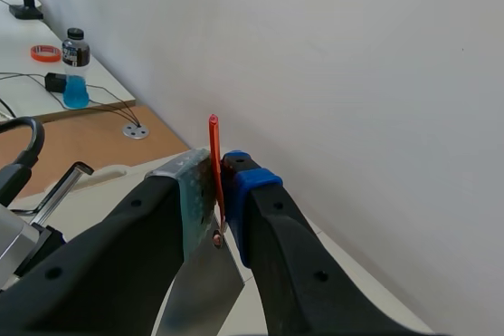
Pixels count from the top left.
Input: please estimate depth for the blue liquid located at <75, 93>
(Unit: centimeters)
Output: approx. 101.2 centimeters
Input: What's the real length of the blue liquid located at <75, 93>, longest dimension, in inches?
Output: approx. 3.5 inches
